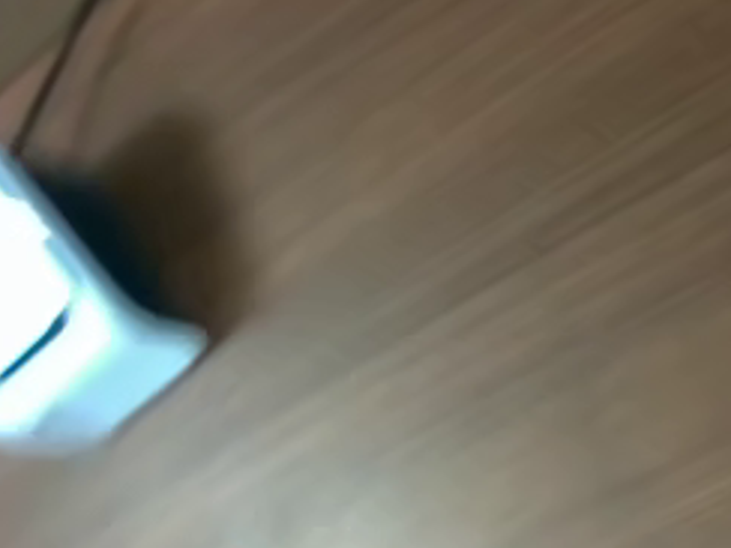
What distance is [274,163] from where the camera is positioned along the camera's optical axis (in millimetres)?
464

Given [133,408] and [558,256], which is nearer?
[558,256]

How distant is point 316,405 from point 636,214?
0.167 metres

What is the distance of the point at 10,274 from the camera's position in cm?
43.6

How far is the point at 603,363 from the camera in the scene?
380mm

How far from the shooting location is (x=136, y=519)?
1.609 feet

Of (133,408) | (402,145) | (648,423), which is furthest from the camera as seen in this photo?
(133,408)

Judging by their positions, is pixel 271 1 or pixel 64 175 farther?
pixel 64 175

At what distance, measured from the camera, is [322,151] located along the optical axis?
1.481 feet

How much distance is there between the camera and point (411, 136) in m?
0.429

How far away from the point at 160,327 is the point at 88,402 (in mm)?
50

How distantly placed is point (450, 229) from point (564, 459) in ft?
0.356

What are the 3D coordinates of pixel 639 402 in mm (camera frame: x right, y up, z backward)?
(109, -51, -371)

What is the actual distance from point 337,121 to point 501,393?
0.476 feet

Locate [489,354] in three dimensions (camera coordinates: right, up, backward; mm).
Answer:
(53, -34, -405)

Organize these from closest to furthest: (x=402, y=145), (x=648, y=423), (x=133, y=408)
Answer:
1. (x=648, y=423)
2. (x=402, y=145)
3. (x=133, y=408)

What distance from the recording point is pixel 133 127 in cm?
50.6

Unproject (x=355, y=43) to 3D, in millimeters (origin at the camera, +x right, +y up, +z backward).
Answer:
(-3, 104, -447)

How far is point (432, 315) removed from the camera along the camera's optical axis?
1.374 ft

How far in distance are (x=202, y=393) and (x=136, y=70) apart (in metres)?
0.164

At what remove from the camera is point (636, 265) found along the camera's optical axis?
37.6 cm

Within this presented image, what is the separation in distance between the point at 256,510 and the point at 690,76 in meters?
0.271
